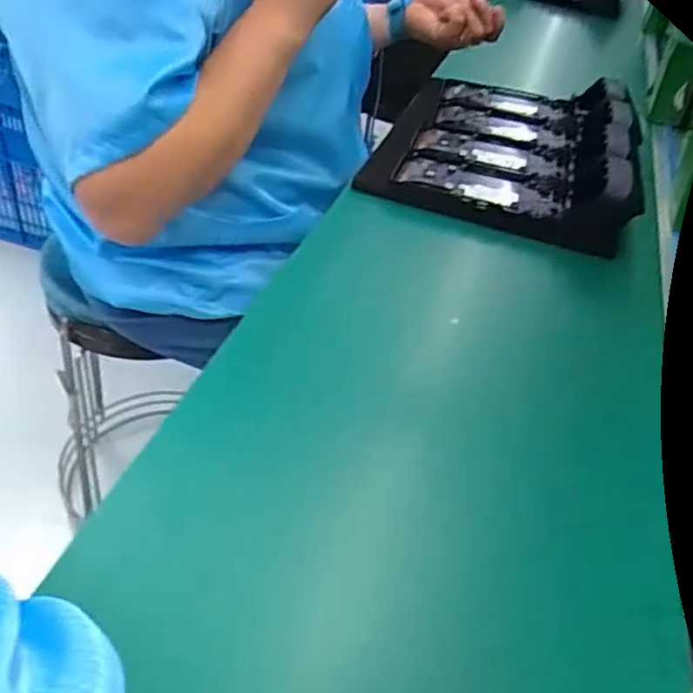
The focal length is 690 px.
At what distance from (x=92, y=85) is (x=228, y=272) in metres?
0.22

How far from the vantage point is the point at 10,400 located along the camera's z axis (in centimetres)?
181.3

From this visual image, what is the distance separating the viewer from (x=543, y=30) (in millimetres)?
1081

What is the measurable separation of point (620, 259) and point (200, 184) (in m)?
0.36

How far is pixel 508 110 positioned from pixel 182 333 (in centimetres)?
42.9

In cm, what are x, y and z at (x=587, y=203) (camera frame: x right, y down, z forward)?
(19.5, -11.6, 56.0)

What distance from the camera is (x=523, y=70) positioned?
114.1 centimetres

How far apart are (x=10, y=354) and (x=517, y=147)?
1.53m

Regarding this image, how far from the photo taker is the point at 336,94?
651mm

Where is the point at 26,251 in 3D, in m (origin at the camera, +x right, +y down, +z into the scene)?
(-0.794, -0.236, 1.715)

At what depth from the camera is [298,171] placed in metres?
0.70

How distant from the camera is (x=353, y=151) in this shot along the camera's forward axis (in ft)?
2.31

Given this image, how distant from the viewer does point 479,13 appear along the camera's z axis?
726 millimetres

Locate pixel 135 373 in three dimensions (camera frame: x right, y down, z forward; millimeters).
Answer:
(-381, 50, 1248)

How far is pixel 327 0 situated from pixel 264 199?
0.20 m

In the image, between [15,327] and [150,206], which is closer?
[150,206]

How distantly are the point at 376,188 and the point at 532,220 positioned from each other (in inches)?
5.45

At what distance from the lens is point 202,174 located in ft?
1.86

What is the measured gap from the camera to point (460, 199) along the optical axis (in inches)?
23.89

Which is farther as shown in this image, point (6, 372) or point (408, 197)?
point (6, 372)

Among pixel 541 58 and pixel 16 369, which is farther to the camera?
pixel 16 369

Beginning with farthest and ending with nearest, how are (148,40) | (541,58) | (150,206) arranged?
1. (541,58)
2. (150,206)
3. (148,40)

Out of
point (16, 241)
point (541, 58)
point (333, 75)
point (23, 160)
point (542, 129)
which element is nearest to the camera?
point (333, 75)
